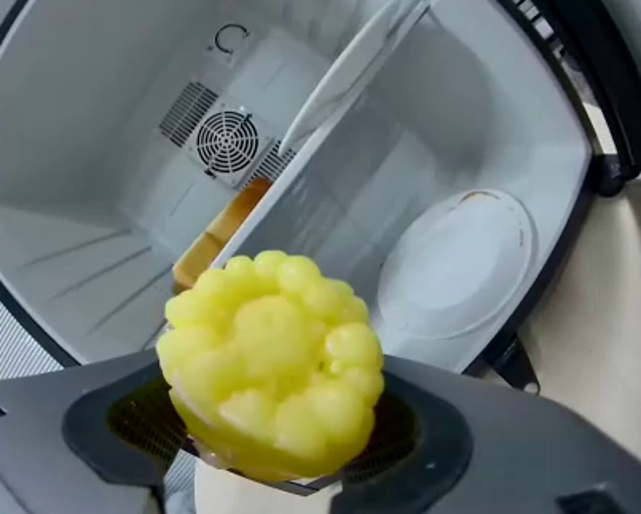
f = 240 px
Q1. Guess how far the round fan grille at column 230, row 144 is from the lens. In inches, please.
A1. The round fan grille at column 230, row 144 sits about 10.1 inches away.

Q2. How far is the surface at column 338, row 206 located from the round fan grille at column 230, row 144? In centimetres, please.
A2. It comes to 15.9 centimetres.

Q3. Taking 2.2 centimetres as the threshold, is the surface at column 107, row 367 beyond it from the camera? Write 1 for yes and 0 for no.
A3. 1

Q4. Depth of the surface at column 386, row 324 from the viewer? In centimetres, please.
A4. 22.4 centimetres or so.

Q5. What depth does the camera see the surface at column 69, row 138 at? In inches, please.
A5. It's 5.7 inches away.

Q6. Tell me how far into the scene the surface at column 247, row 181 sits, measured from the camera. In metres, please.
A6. Roughly 0.278 metres from the viewpoint.

